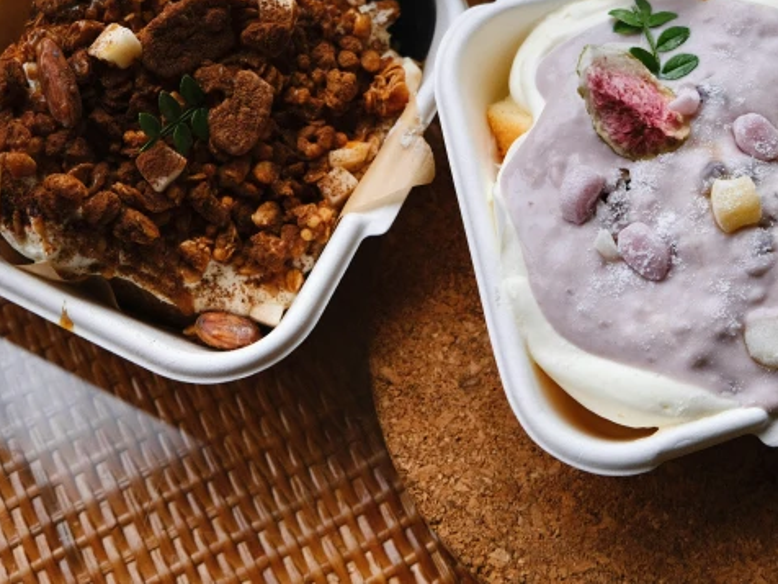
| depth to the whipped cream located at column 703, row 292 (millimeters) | 399 |
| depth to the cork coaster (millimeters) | 441 |
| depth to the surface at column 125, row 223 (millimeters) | 428 |
